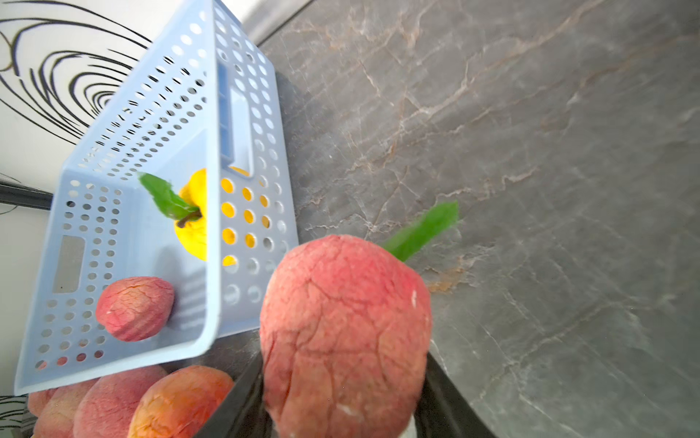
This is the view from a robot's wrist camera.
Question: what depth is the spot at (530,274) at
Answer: The spot at (530,274) sits about 120 millimeters away.

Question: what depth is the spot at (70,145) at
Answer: The spot at (70,145) sits about 474 millimeters away.

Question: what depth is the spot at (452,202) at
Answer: The spot at (452,202) sits about 144 millimeters away.

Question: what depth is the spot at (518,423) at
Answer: The spot at (518,423) sits about 112 millimeters away.

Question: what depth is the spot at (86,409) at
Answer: The spot at (86,409) sits about 194 millimeters away.

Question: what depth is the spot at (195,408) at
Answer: The spot at (195,408) sits about 159 millimeters away.

